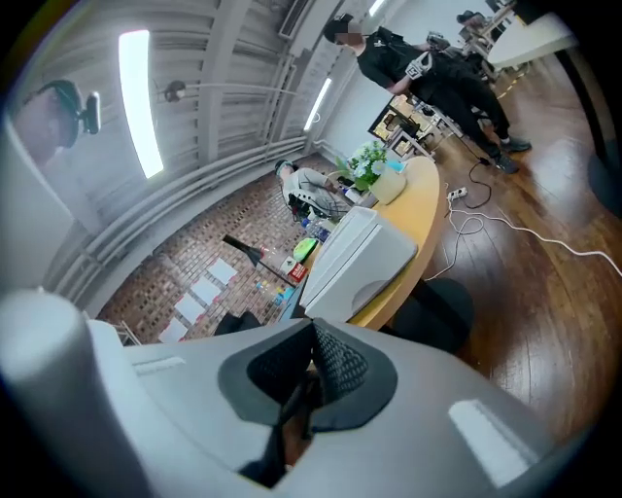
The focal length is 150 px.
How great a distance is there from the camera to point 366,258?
0.629ft

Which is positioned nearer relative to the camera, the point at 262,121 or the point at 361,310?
the point at 361,310

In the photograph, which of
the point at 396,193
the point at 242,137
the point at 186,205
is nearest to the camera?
the point at 396,193

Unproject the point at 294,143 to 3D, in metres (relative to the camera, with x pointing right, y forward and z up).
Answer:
(-0.442, 3.116, 2.545)

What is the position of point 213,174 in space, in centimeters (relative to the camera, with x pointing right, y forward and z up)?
(-141.7, 172.5, 104.6)

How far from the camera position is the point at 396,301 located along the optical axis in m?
0.190

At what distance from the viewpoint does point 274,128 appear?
2.282m

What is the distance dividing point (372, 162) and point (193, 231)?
2170 mm

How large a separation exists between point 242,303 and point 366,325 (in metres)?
1.687

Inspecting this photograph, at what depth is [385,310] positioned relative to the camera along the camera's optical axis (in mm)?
193

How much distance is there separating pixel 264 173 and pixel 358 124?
283.4 centimetres

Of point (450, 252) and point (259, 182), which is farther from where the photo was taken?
point (259, 182)

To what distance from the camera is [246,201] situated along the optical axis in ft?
7.271

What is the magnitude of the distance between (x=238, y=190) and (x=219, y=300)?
1795 millimetres

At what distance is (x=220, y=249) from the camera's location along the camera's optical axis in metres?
1.695

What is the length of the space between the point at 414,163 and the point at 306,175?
1.062 metres

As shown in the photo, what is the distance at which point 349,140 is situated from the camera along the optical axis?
353.4cm

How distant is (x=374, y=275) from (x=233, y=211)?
2325 mm

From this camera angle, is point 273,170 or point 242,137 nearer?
point 242,137

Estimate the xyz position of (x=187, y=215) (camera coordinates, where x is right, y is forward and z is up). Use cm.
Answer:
(-177.1, 167.0, 46.2)

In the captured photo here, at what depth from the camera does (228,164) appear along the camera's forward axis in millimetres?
2024

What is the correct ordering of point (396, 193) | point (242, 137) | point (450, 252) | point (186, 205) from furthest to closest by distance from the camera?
point (242, 137) → point (186, 205) → point (450, 252) → point (396, 193)

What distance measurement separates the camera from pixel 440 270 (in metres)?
0.813
